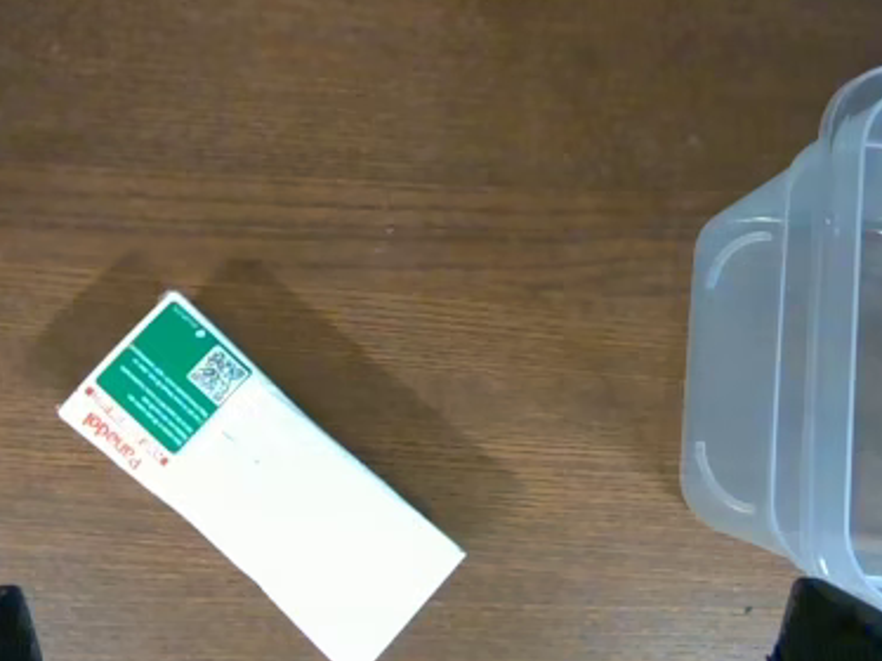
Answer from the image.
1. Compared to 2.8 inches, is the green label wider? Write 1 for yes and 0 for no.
0
